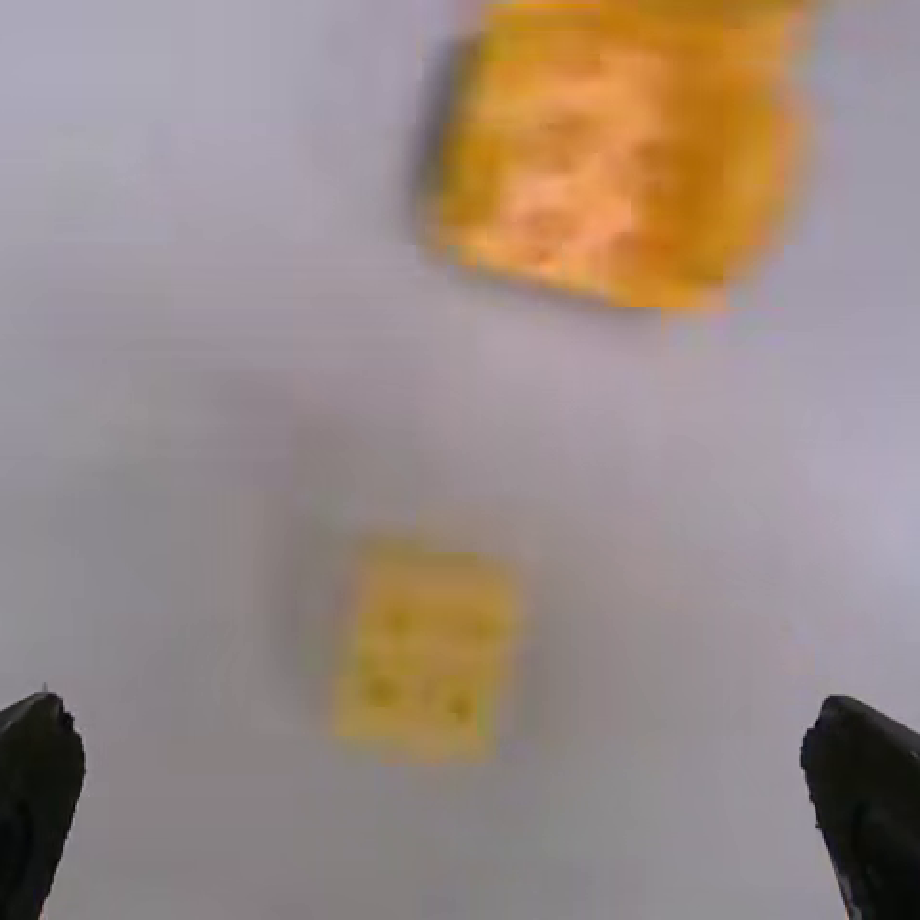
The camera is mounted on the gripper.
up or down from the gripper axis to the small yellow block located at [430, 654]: down
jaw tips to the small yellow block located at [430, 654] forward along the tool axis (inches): 2.0
